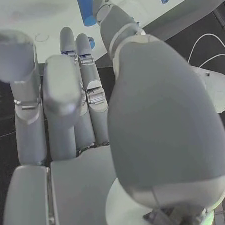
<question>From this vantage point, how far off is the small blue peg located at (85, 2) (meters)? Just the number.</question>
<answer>0.103</answer>
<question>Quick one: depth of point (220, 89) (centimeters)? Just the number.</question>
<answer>33.7</answer>
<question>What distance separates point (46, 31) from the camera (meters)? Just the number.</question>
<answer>0.170</answer>
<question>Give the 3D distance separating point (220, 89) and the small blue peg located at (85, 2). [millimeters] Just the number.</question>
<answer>431</answer>
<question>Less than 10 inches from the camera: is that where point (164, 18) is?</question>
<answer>No.</answer>
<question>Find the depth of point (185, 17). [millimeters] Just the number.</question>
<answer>405</answer>
